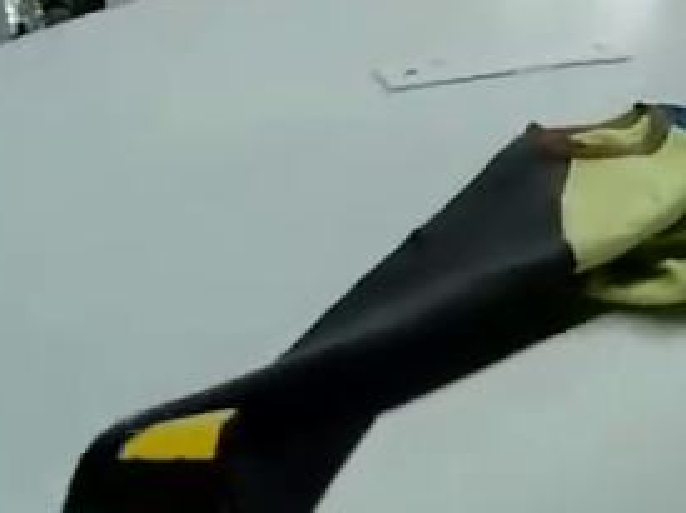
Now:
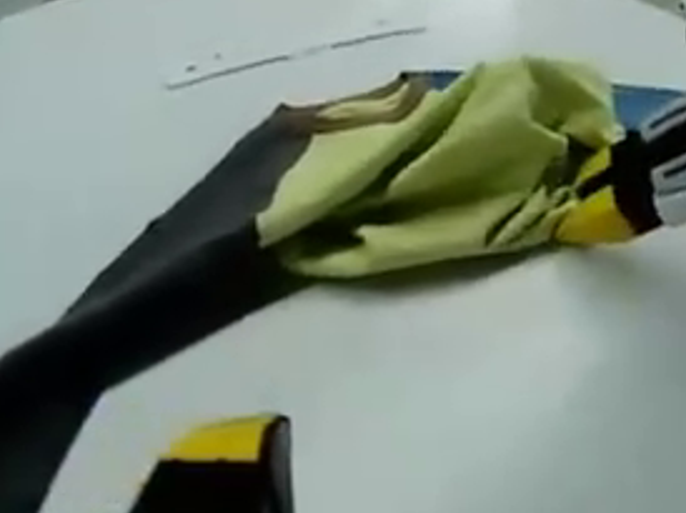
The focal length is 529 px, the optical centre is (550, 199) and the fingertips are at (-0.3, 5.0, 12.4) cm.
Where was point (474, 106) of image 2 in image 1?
out of view
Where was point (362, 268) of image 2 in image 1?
[669, 298]
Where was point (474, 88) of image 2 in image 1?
out of view
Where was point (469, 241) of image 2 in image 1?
out of view
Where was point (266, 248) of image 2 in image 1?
[579, 275]
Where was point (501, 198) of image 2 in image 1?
out of view
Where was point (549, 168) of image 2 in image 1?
out of view
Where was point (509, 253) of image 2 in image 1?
out of view
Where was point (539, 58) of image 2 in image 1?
out of view
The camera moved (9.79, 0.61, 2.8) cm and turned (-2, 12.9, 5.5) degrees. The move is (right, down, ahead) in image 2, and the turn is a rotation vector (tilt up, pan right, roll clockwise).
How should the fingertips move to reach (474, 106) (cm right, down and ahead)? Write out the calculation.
Match in image 1: out of view, so can't triangulate
Estimated depth: about 28.3 cm
Right of the camera = (x - centre x) * depth / focal length = (474 - 550) * 28.3 / 529 = -4.1 cm
Down from the camera = (y - centre y) * depth / focal length = (106 - 199) * 28.3 / 529 = -5.0 cm
Offset = (right, down, depth) - fingertips = (-4.1, -5.0, 28.3) - (-0.3, 5.0, 12.4) = (-3.8, -10.0, 15.9) cm
Between the fingers? no
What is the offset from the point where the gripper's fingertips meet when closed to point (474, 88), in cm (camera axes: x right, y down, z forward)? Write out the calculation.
Match in image 1: out of view, so can't triangulate
Estimated depth: about 28.9 cm
Right of the camera = (x - centre x) * depth / focal length = (474 - 550) * 28.9 / 529 = -4.2 cm
Down from the camera = (y - centre y) * depth / focal length = (88 - 199) * 28.9 / 529 = -6.1 cm
Offset = (right, down, depth) - fingertips = (-4.2, -6.1, 28.9) - (-0.3, 5.0, 12.4) = (-3.9, -11.1, 16.5) cm
Between the fingers? no
